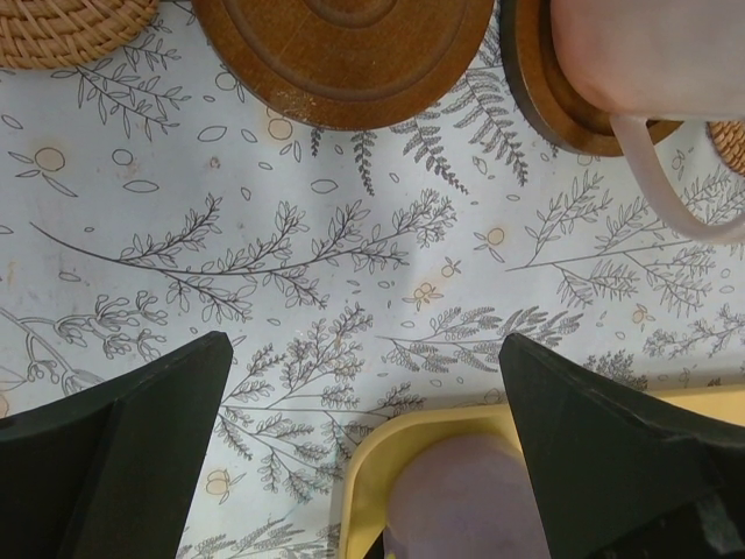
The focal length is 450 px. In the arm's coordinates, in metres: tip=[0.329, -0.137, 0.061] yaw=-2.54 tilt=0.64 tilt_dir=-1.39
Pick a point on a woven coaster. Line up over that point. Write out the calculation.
Woven coaster: at (728, 134)
Going straight down, the gripper lands at: (331, 296)
Gap right in the picture: about 0.198 m
Gap up in the picture: about 0.070 m
Picture right, in the arm's axes = (cos(yaw), sin(yaw)) = (cos(-2.54), sin(-2.54)) = (-0.824, -0.566)
Picture up, in the arm's axes = (-sin(yaw), cos(yaw)) = (0.566, -0.824)
Move = gap right * picture right + gap up * picture up = 0.198 * (-0.824, -0.566) + 0.070 * (0.566, -0.824) = (-0.124, -0.170) m
New position = tip + move = (0.329, -0.137) + (-0.124, -0.170) = (0.205, -0.307) m
Distance to move = sqrt((-0.124)^2 + (-0.170)^2) = 0.210 m
Already lined up (within 0.02 m)? 0.210 >= 0.02, so no
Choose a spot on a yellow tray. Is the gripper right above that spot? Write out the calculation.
Yellow tray: at (397, 441)
Going straight down, the gripper lands at: (331, 296)
Gap right in the picture: about 0.029 m
Gap up in the picture: about -0.074 m
Picture right, in the arm's axes = (cos(yaw), sin(yaw)) = (cos(-2.54), sin(-2.54)) = (-0.824, -0.566)
Picture up, in the arm's axes = (-sin(yaw), cos(yaw)) = (0.566, -0.824)
Move = gap right * picture right + gap up * picture up = 0.029 * (-0.824, -0.566) + (-0.074) * (0.566, -0.824) = (-0.066, 0.045) m
New position = tip + move = (0.329, -0.137) + (-0.066, 0.045) = (0.263, -0.092) m
Distance to move = sqrt((-0.066)^2 + 0.045^2) = 0.080 m
Lined up (within 0.02 m)? 0.080 >= 0.02, so no
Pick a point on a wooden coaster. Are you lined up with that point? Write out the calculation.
Wooden coaster: at (350, 64)
Going straight down, the gripper lands at: (331, 296)
Gap right in the picture: about 0.006 m
Gap up in the picture: about 0.090 m
Picture right, in the arm's axes = (cos(yaw), sin(yaw)) = (cos(-2.54), sin(-2.54)) = (-0.824, -0.566)
Picture up, in the arm's axes = (-sin(yaw), cos(yaw)) = (0.566, -0.824)
Move = gap right * picture right + gap up * picture up = 0.006 * (-0.824, -0.566) + 0.090 * (0.566, -0.824) = (0.046, -0.078) m
New position = tip + move = (0.329, -0.137) + (0.046, -0.078) = (0.375, -0.215) m
Distance to move = sqrt(0.046^2 + (-0.078)^2) = 0.091 m
Lined up (within 0.02 m)? 0.091 >= 0.02, so no
